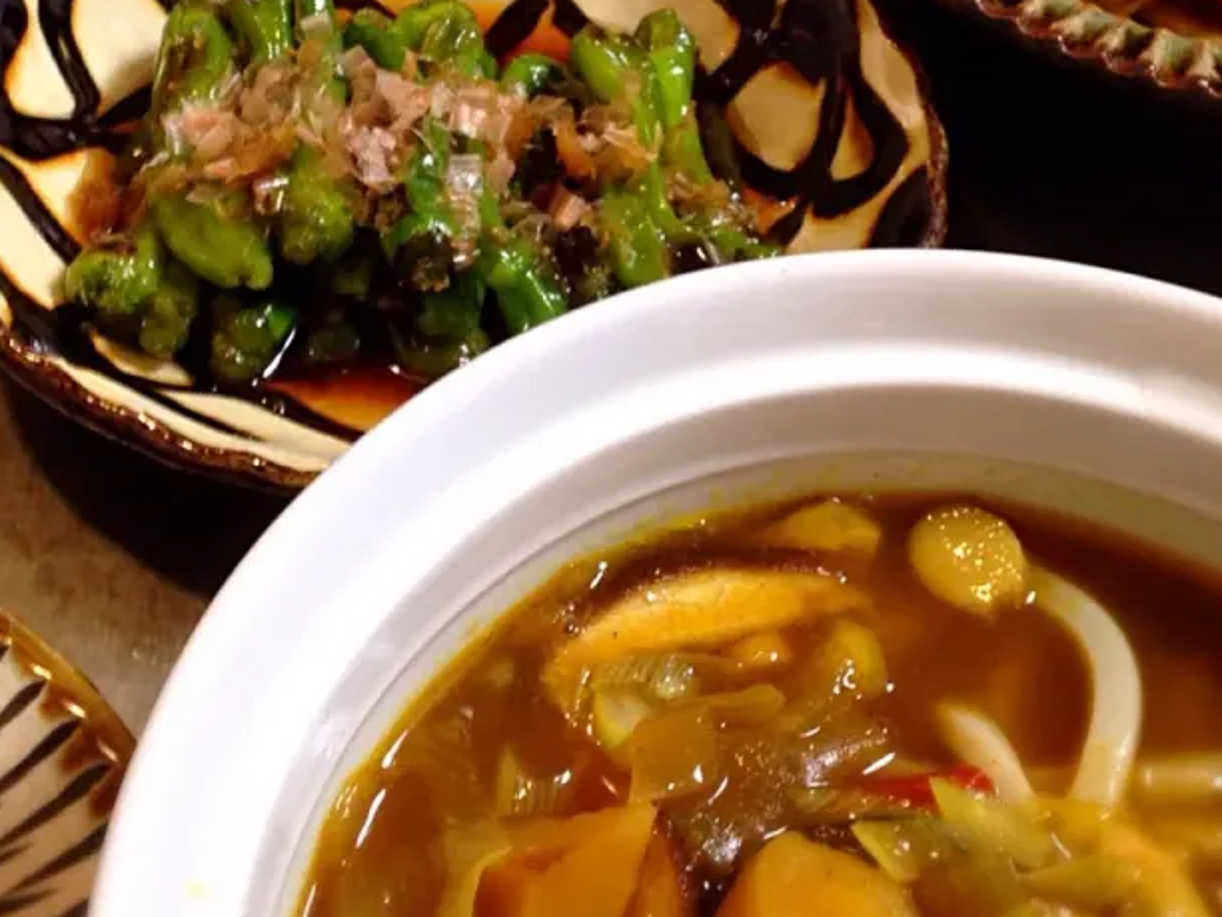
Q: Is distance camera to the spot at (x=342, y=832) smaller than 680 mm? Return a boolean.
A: true
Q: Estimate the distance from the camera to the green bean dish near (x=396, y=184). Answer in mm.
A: 494 mm
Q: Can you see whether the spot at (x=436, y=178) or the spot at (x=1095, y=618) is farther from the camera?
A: the spot at (x=436, y=178)
